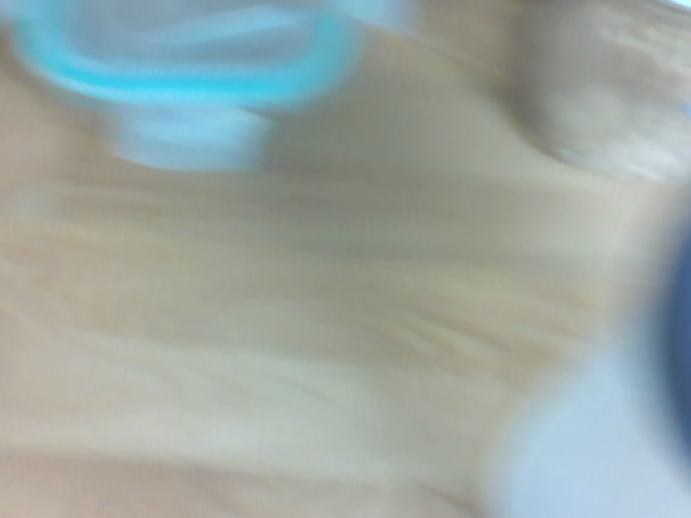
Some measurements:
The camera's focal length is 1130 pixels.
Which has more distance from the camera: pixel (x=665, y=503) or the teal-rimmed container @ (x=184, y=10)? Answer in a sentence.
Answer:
Measured from the camera, the farther of the teal-rimmed container @ (x=184, y=10) and pixel (x=665, y=503) is the teal-rimmed container @ (x=184, y=10).
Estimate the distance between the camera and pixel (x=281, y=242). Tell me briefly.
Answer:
The camera sees pixel (x=281, y=242) at a depth of 19.2 inches.
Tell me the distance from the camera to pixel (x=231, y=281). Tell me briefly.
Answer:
The range from the camera to pixel (x=231, y=281) is 18.8 inches.
